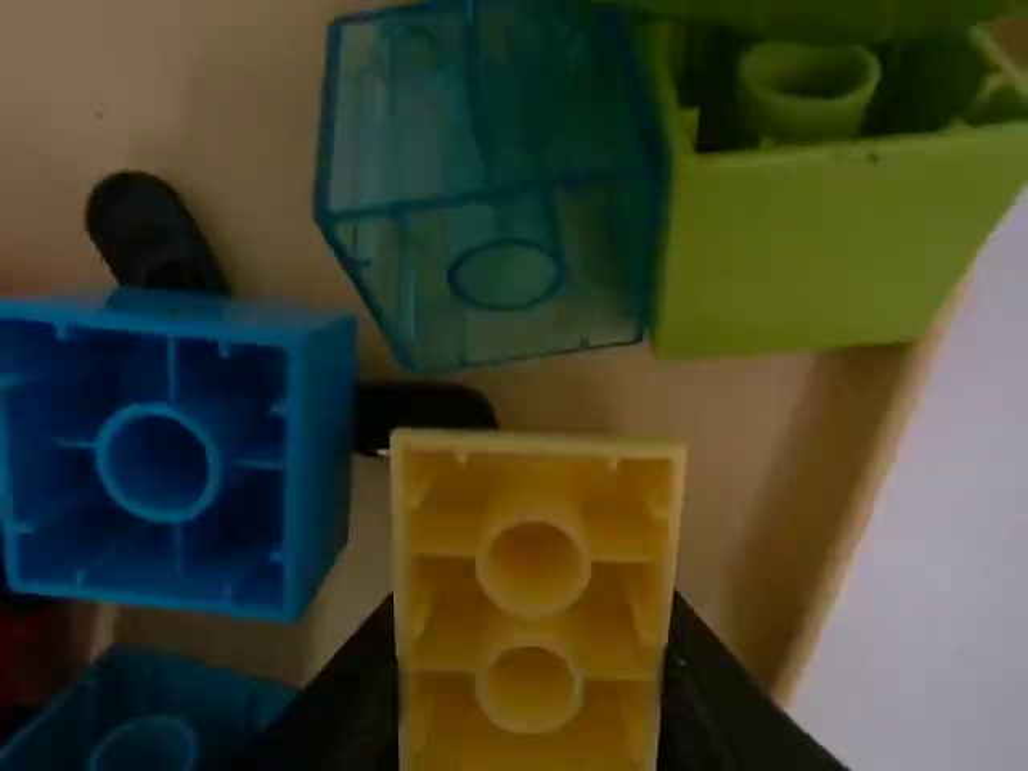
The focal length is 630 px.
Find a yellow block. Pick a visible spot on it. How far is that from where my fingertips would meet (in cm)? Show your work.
Where the fingertips would meet: at (531, 619), depth ≈ 9.5 cm
Yellow block: at (534, 617), depth ≈ 7.0 cm
Forward = object depth − fingertip depth = 7.0 − 9.5 = -2.5 cm
Right of the fingertips ≈ 0.0 cm
Down from the fingertips ≈ -0.9 cm
Distance = √(forward² + right² + down²) = √((-2.5)² + 0.0² + (-0.9)²) = 2.7 cm
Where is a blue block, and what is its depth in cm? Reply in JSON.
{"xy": [169, 458], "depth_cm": 7.2}
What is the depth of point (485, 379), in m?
0.09
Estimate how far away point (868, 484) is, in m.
0.08
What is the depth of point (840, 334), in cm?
7.1
